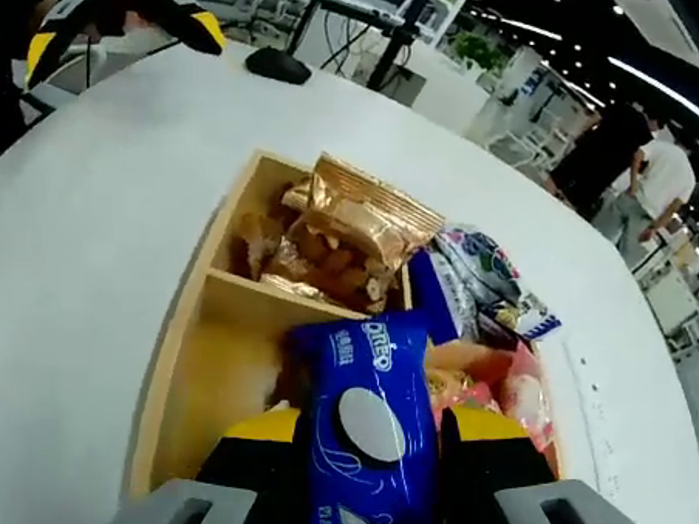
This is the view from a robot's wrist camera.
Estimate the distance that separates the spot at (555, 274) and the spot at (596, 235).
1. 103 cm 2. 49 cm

2

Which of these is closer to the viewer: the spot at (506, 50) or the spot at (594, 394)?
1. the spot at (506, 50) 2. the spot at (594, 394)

2

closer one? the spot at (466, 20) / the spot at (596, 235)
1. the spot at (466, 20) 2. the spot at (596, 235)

2

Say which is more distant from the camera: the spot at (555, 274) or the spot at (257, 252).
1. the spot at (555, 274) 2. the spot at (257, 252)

1

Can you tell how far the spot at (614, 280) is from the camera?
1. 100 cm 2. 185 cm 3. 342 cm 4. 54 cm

4

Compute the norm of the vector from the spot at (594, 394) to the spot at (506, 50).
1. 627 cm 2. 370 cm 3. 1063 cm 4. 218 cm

1

